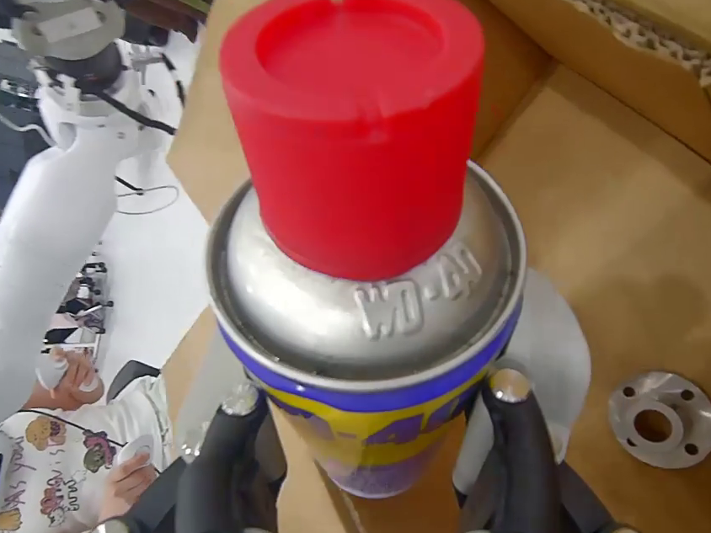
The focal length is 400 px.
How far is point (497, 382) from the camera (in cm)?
9.0
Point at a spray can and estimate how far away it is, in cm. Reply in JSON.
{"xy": [366, 266], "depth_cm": 6.8}
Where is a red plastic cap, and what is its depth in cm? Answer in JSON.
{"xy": [351, 99], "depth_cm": 4.8}
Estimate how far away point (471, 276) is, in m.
0.077
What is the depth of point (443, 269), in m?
0.074
